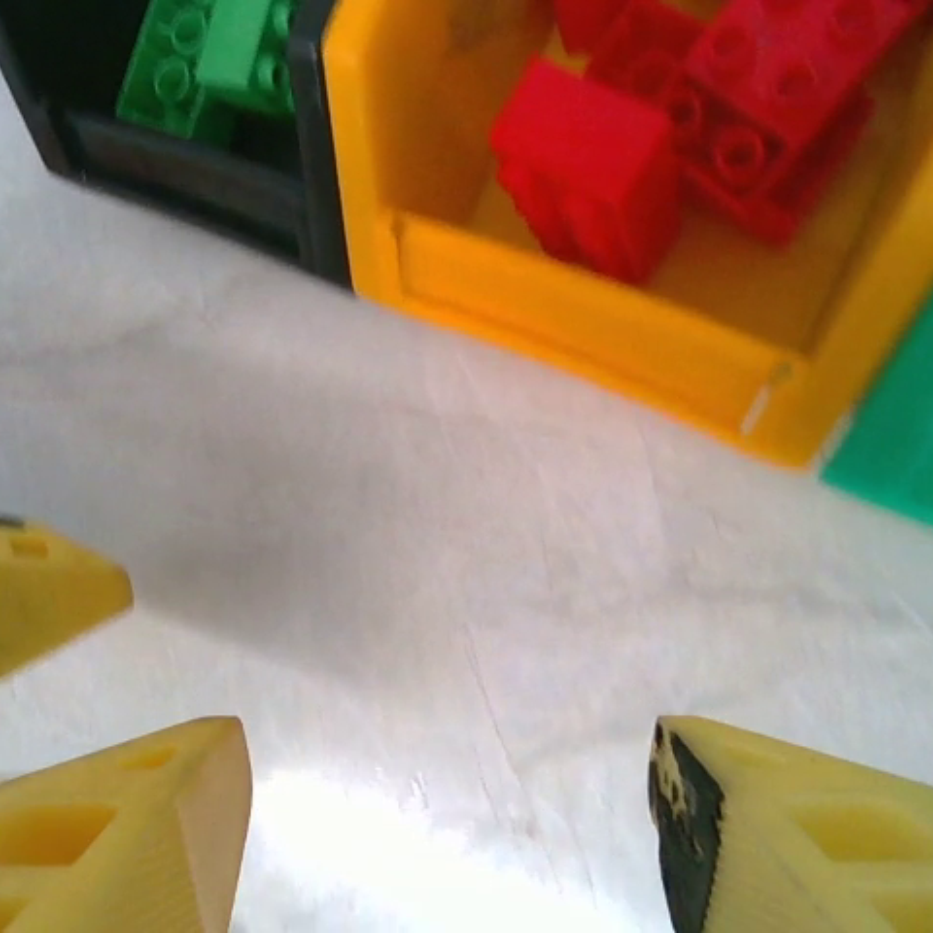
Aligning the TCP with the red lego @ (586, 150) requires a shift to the right.
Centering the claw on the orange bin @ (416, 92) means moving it 1 cm left and 7 cm up.
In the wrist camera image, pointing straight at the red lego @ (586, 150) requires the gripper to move up.
